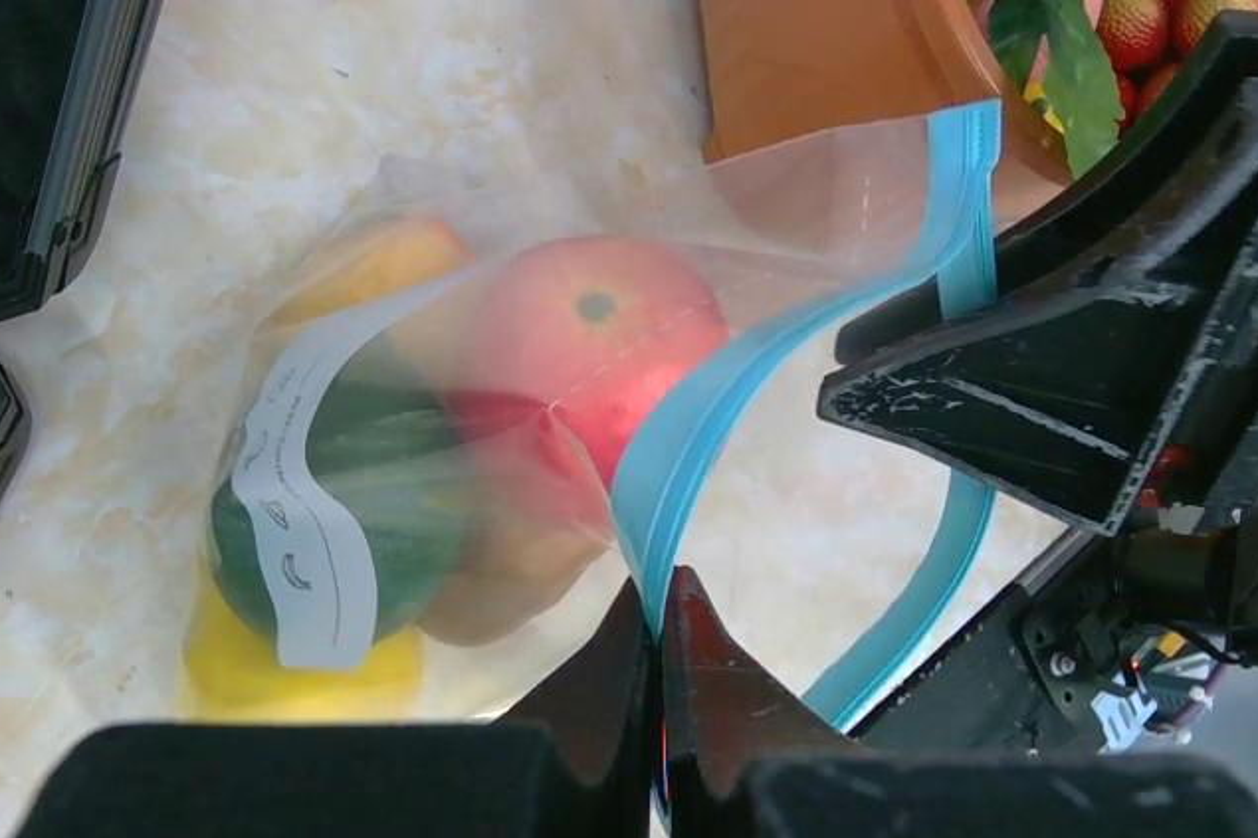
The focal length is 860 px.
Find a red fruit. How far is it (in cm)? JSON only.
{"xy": [599, 321], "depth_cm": 22.7}
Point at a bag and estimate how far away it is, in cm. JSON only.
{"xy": [494, 446], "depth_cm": 22.8}
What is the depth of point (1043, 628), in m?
0.47
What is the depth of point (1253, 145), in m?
0.15
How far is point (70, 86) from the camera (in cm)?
20.2
